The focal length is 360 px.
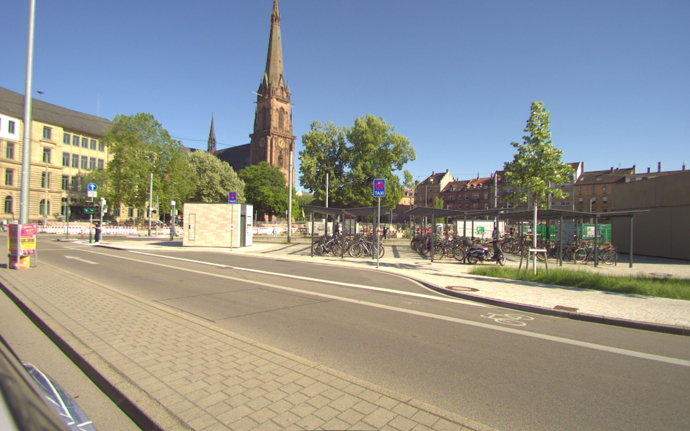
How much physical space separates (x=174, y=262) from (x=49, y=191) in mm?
70091

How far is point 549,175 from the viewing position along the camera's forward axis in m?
11.7

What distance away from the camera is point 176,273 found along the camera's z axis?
35.8 feet

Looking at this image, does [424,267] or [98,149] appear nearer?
[424,267]

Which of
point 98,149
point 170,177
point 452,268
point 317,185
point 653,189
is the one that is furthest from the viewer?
point 98,149

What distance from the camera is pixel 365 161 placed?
60789 mm

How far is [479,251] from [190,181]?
6223cm

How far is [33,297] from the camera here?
6.41 m

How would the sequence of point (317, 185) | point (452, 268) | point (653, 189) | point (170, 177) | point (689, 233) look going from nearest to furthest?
point (452, 268), point (689, 233), point (653, 189), point (317, 185), point (170, 177)

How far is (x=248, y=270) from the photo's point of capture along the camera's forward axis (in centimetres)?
1234

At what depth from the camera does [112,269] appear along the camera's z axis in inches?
453

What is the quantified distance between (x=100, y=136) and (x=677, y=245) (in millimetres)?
76625

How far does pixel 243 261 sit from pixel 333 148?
5653 cm

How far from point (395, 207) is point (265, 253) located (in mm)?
47140

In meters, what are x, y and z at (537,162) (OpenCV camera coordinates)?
(6.46, -1.64, 11.70)

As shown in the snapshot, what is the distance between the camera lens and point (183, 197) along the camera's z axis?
66055 millimetres

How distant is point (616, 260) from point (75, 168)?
8642cm

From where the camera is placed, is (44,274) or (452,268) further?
(452,268)

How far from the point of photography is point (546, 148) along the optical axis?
11.6 metres

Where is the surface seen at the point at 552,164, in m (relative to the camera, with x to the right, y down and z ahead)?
(6.83, -1.57, 11.53)

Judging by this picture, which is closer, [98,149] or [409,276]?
[409,276]

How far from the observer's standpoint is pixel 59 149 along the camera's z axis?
68053 millimetres

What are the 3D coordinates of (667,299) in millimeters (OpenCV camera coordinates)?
(7261, 1839, 7942)
